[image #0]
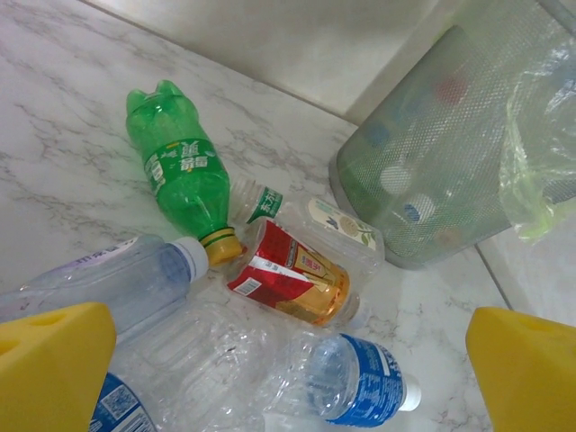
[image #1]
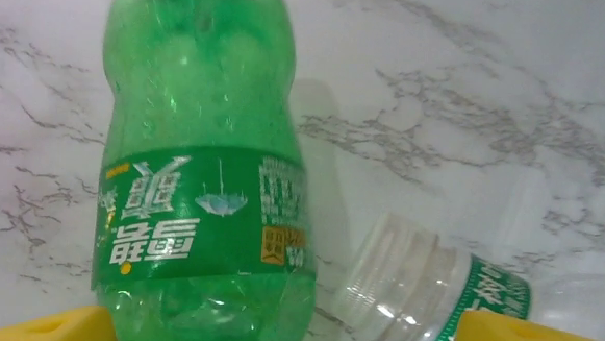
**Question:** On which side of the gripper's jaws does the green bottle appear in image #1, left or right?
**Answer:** left

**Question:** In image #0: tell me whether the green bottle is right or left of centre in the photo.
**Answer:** left

